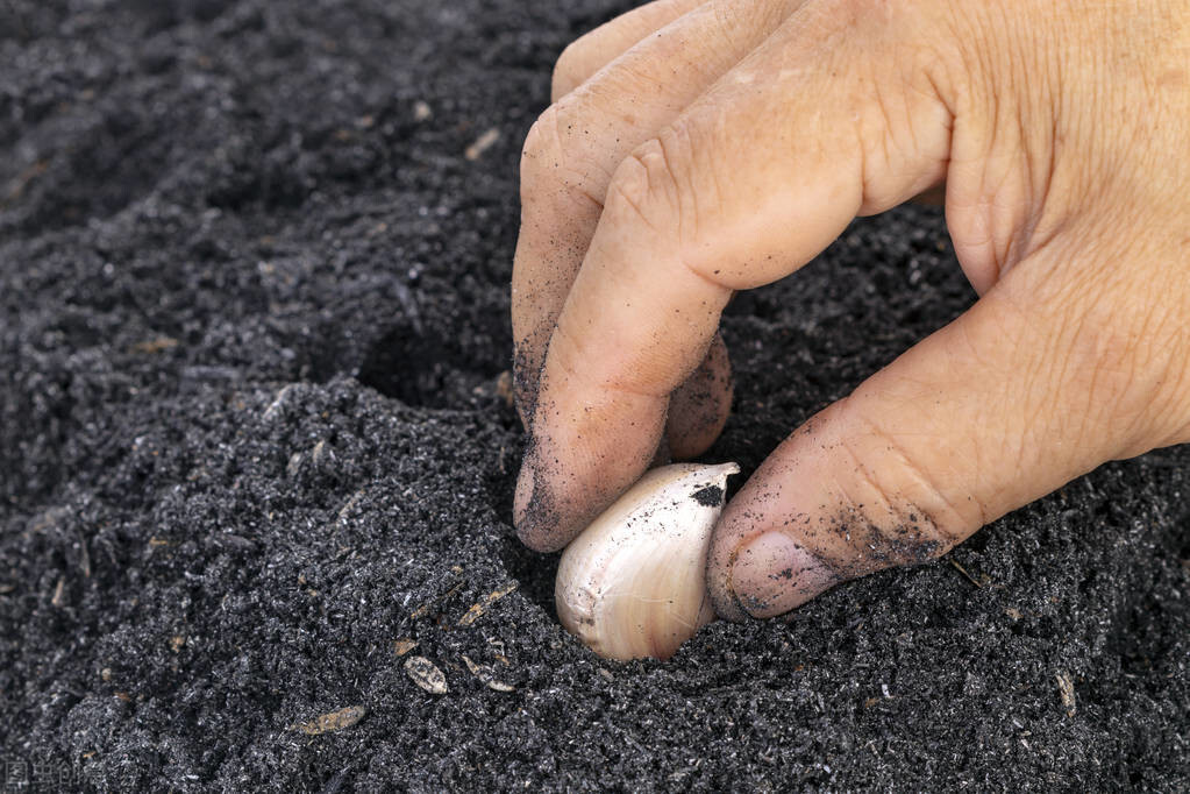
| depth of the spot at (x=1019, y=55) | 198 mm |
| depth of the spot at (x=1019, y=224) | 201 mm |
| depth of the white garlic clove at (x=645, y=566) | 212 mm |
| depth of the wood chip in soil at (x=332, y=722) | 207 mm |
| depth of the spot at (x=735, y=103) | 200 mm |
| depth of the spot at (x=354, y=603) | 213 mm |
